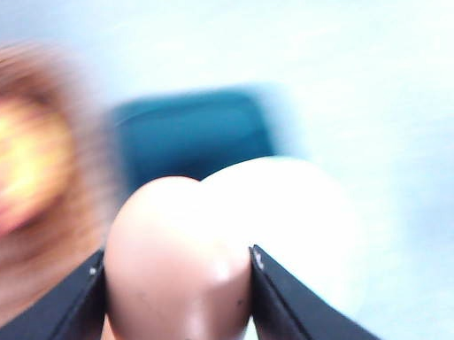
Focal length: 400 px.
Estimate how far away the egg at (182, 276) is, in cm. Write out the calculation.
Real span ≈ 3.8 cm
Edges: (106, 276), (250, 276)
Apparent span = 250 − 106 = 144 px
Depth = focal length × real span ÷ apparent span = 400 × 3.8 ÷ 144 = 10.6 cm
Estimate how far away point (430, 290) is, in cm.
40.5
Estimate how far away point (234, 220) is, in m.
0.112
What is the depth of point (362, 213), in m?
0.405
